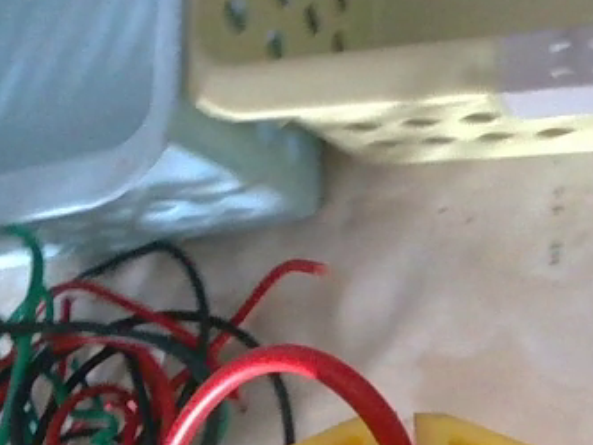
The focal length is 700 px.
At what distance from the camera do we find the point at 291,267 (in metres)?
0.208

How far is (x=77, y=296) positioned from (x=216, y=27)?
133 mm

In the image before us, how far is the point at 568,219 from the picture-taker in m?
0.177

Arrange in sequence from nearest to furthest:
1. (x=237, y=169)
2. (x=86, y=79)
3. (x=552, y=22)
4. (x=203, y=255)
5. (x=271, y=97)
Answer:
(x=271, y=97)
(x=237, y=169)
(x=552, y=22)
(x=203, y=255)
(x=86, y=79)

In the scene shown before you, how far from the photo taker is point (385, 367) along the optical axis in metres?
0.192

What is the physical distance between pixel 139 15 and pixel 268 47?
4.55 inches

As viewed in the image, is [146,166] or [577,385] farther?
[577,385]

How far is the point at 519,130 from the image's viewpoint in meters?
0.165

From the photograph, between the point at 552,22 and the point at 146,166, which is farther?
the point at 552,22

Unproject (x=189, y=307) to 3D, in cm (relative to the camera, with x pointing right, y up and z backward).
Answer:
(-3.2, -2.6, -22.6)

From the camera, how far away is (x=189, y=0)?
0.143 metres

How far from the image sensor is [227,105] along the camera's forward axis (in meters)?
0.137

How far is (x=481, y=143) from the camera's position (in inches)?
7.00

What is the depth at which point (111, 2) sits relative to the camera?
0.270 meters

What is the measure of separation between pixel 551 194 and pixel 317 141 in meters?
0.070

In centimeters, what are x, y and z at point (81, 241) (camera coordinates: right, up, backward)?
(-6.5, -0.5, -22.4)

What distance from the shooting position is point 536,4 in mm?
192

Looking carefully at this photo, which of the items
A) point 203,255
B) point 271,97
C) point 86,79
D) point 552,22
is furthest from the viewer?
point 86,79

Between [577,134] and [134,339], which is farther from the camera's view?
[134,339]

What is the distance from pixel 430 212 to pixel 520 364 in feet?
0.158

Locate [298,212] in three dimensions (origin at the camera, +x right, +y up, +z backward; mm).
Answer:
(1, 3, -205)

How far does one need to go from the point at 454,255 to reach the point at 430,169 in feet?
0.086

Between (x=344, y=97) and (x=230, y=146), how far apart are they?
1.64 inches
